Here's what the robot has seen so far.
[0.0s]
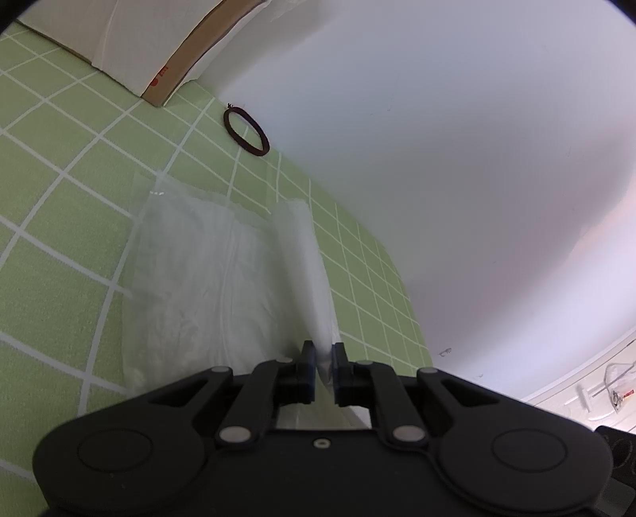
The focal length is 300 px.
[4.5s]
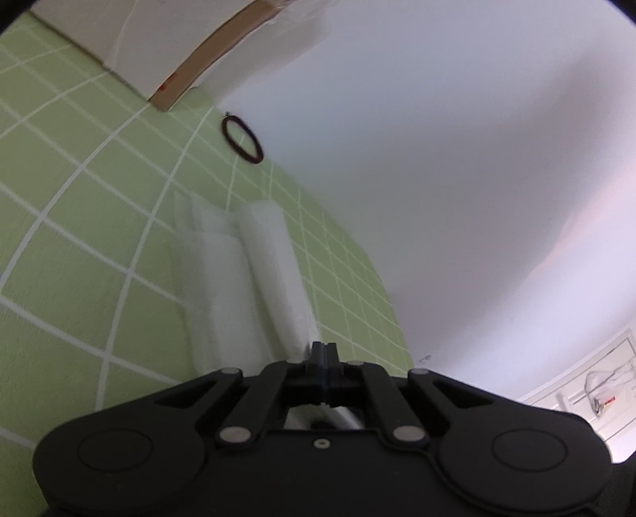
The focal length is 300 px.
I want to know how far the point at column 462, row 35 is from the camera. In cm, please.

26.9 cm

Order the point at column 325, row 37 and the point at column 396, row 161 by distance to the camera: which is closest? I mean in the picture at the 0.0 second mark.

the point at column 325, row 37

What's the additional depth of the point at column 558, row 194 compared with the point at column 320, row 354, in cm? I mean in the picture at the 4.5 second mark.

32.0 cm

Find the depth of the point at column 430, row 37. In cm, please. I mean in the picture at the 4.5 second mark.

28.0 cm

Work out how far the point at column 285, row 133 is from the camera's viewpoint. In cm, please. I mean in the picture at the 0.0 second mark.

37.4 cm

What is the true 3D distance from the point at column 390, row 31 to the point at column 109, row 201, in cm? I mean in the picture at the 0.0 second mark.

35.7 cm

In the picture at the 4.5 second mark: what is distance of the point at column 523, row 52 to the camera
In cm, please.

26.6 cm

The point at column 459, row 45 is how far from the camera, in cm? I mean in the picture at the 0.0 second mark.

27.7 cm

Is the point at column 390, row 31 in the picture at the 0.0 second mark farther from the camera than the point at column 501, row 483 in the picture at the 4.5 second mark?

yes

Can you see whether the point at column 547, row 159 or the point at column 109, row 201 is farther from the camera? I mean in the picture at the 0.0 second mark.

the point at column 547, row 159

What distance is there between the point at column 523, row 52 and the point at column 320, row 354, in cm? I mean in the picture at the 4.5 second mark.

47.7 cm

